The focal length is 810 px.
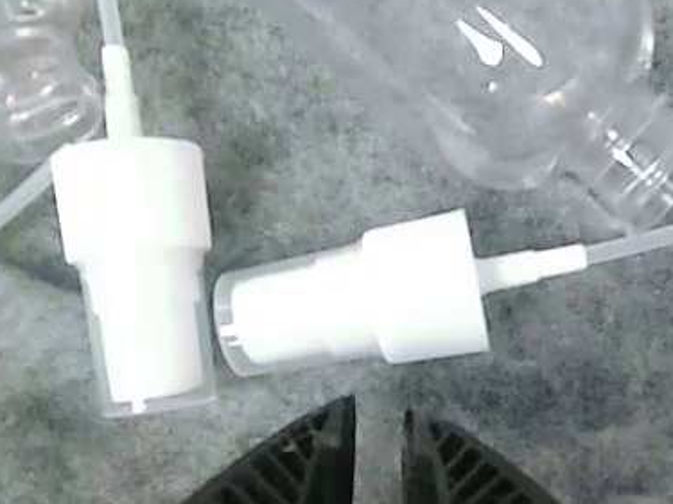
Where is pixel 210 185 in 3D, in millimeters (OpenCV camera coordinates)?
(-22, -11, 146)

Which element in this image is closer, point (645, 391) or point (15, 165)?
point (645, 391)

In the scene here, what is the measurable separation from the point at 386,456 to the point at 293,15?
0.262 feet

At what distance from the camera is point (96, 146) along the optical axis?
12.4 centimetres

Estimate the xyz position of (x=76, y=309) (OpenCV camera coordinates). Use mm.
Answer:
(-43, 10, 143)

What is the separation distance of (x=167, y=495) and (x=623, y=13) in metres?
0.114

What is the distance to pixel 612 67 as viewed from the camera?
141 mm

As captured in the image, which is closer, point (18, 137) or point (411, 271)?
point (411, 271)

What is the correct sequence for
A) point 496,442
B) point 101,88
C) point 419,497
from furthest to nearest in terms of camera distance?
point 101,88, point 496,442, point 419,497

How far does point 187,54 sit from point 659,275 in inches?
3.60

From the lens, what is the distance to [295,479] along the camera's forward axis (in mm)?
112

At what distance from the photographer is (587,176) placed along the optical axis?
13.8 cm

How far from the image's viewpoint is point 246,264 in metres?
0.142

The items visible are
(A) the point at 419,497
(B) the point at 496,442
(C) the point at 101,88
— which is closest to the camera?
(A) the point at 419,497

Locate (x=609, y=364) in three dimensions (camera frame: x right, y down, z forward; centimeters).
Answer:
(4.6, 1.9, 13.1)

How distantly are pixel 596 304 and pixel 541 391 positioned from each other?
18 mm

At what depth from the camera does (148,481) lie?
136 mm

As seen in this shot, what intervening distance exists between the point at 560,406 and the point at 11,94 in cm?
11.0

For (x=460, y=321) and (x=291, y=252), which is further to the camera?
(x=291, y=252)

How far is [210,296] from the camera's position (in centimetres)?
14.0

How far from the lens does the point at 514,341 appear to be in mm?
134

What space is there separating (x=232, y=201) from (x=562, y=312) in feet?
0.198

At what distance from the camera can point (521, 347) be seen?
0.133 m
